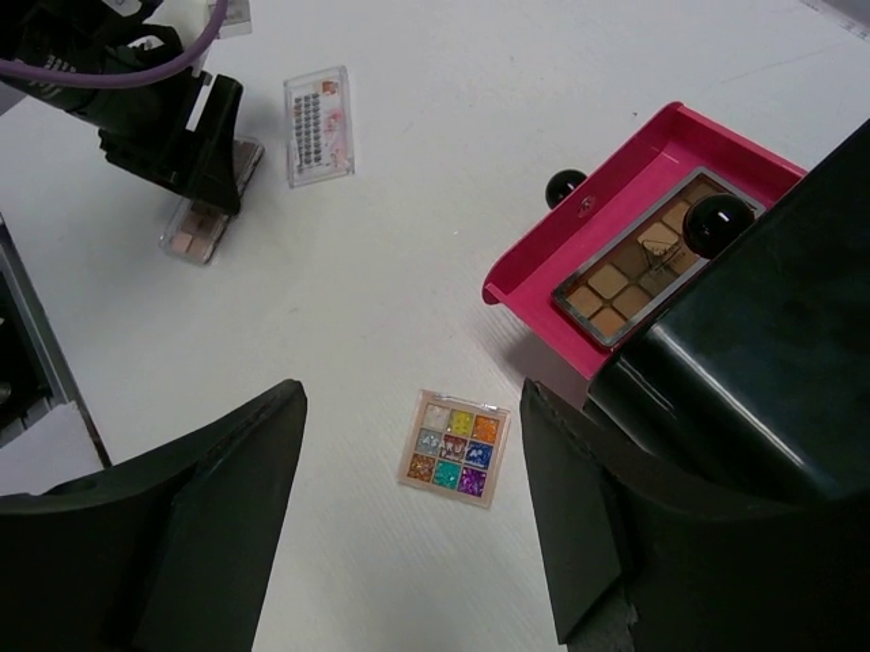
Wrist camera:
How far does the black knob near (717, 218) lie from the point of view of this shot, in cm?
=> 24.0 centimetres.
Quick check: width of the square pastel palette near (454, 448), in cm?
=> 6.9 centimetres.
How far from the camera would you say the square pastel palette near (454, 448) is, in cm?
=> 38.5 centimetres.
